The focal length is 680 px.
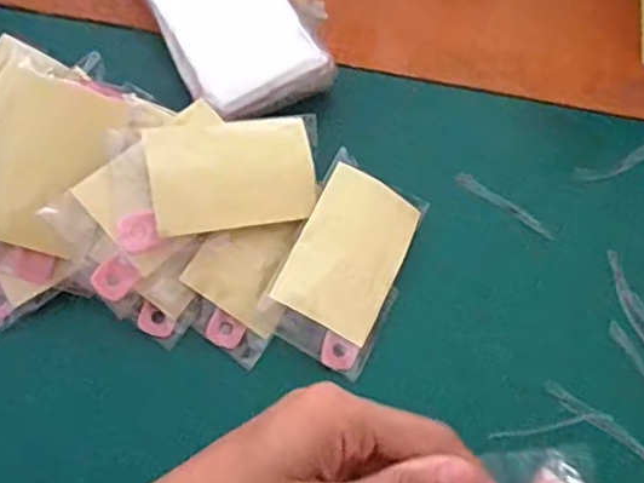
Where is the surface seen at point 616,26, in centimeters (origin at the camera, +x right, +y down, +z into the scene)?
(20.5, -15.0, 47.5)

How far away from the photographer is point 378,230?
0.395 meters

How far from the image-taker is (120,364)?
0.385m

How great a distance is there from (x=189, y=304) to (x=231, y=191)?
0.223 ft

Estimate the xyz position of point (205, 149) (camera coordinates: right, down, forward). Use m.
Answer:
(-0.064, -0.050, 0.372)

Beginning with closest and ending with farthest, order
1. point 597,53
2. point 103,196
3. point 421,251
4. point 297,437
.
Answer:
point 297,437, point 103,196, point 421,251, point 597,53

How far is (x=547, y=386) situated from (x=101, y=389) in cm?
25.0

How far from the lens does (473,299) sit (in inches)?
15.71

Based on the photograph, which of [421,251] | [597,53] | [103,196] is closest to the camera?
[103,196]

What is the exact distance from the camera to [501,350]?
0.388 m

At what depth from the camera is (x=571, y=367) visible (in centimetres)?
38.3

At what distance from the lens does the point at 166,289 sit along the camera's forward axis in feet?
1.239

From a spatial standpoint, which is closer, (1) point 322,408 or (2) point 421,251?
(1) point 322,408

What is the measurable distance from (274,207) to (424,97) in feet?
0.475

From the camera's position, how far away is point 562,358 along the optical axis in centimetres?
38.5

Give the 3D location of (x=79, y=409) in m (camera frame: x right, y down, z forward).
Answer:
(-0.138, 0.095, 0.386)

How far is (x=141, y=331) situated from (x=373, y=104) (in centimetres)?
20.5

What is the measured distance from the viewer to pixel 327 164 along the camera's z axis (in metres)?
0.405

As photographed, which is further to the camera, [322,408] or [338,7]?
[338,7]

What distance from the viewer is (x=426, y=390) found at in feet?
1.235

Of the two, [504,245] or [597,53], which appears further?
[597,53]

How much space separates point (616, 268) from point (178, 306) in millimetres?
260

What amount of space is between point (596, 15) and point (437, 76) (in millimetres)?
124
